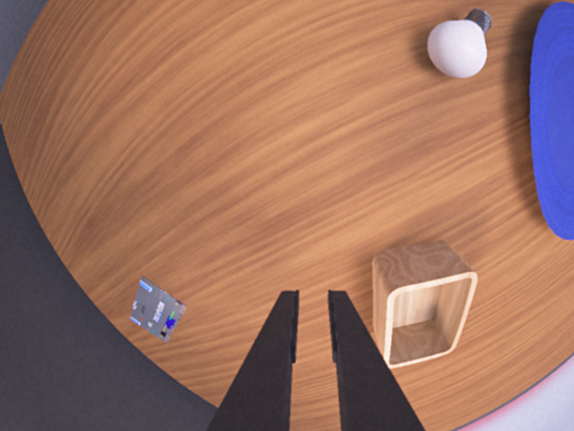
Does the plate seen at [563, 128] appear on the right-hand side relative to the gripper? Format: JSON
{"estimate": true}
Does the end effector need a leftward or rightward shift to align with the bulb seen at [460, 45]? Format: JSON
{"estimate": "right"}
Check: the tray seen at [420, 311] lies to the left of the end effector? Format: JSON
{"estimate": false}
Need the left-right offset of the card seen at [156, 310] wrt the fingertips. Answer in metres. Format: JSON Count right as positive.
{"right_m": -0.166}
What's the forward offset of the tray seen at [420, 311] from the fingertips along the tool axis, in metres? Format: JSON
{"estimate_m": 0.069}
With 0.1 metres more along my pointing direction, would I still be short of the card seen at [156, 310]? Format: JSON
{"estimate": false}
